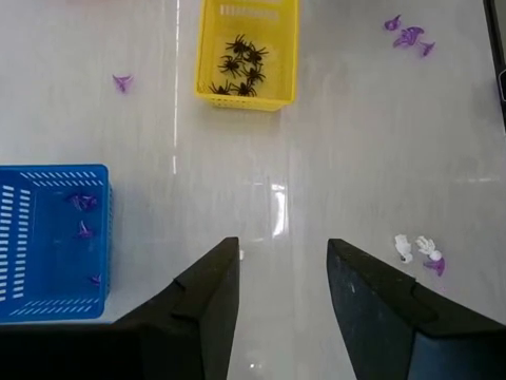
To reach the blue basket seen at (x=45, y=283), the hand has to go left.
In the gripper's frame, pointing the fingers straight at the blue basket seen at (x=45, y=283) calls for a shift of 242 millimetres left and 167 millimetres down.
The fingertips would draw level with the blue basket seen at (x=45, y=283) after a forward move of 222 millimetres.
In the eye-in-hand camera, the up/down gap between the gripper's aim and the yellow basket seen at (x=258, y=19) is 117 millimetres up.
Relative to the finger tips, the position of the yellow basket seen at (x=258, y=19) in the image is higher.
